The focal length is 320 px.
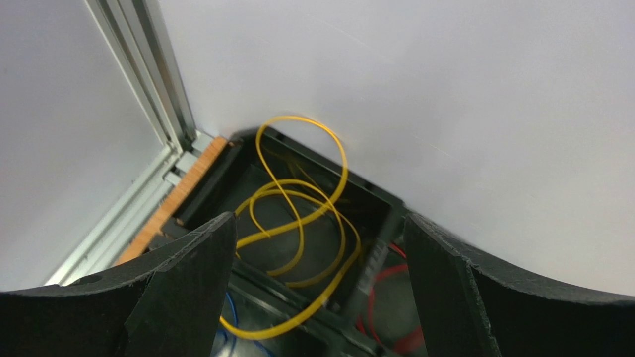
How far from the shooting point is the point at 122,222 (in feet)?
1.15

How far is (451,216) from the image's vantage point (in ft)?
0.89

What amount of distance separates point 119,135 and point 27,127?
0.09 metres

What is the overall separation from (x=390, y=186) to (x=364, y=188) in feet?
0.07

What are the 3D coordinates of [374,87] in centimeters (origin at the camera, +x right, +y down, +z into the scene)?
(3.2, -5.7, 19.4)

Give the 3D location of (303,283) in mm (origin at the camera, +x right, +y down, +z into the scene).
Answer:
(-18, 100, 316)

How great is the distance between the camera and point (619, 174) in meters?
0.16

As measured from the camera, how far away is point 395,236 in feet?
0.92

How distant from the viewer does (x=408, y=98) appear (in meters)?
0.19

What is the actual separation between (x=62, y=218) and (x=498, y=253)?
396mm

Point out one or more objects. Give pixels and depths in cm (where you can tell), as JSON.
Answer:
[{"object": "red strand", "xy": [370, 297]}, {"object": "blue strand", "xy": [235, 318]}, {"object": "metal frame post", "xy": [142, 67], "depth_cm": 25.6}]

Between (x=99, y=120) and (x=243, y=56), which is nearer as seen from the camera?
(x=243, y=56)

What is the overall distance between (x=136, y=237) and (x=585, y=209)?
0.36 m

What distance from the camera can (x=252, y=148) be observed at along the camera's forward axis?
0.32m

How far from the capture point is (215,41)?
230 mm

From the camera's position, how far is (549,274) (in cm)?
27.2

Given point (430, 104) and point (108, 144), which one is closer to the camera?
point (430, 104)

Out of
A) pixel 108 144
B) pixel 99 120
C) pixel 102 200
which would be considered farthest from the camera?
pixel 102 200
